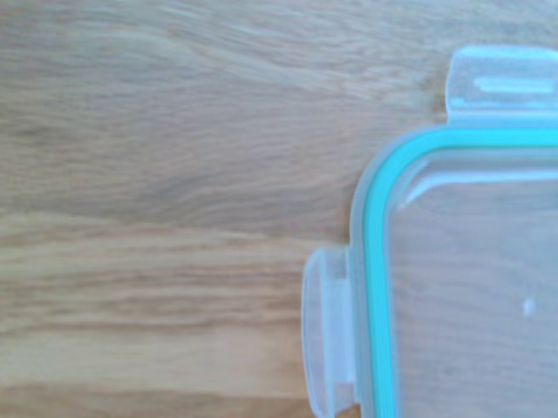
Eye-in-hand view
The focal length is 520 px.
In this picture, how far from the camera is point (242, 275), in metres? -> Roughly 0.170 m.
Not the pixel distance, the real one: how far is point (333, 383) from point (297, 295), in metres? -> Roughly 0.031 m.
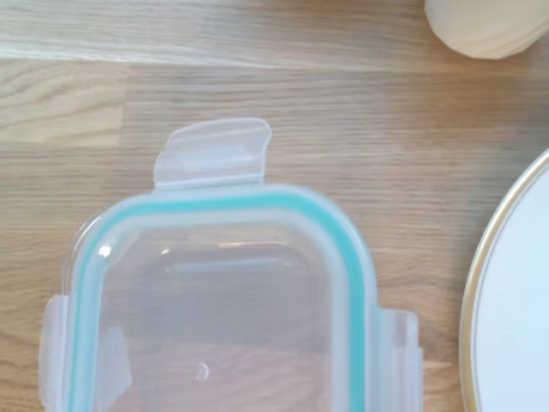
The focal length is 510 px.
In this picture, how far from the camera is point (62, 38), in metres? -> Roughly 0.304 m.
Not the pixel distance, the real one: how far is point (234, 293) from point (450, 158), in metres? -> Roughly 0.136 m.
